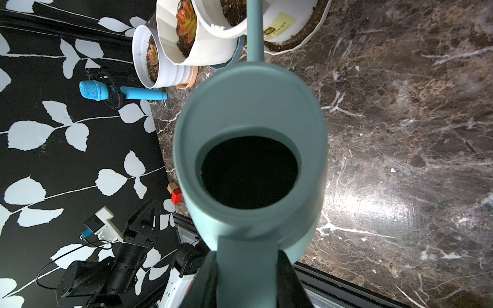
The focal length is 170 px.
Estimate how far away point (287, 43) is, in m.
0.32
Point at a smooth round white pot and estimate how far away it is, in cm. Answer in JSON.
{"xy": [173, 75], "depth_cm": 44.3}
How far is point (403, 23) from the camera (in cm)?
22.6
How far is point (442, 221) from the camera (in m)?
0.25
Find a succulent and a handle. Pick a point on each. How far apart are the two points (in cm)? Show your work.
Succulent: at (151, 49), depth ≈ 43.5 cm
Handle: at (244, 277), depth ≈ 7.1 cm
Difference in the image plane ≈ 38.1 cm
Depth difference = 43.5 - 7.1 = 36.4 cm
Straight-line distance = √(difference in the image plane² + depth difference²) = √(38.1² + 36.4²) = 52.7 cm
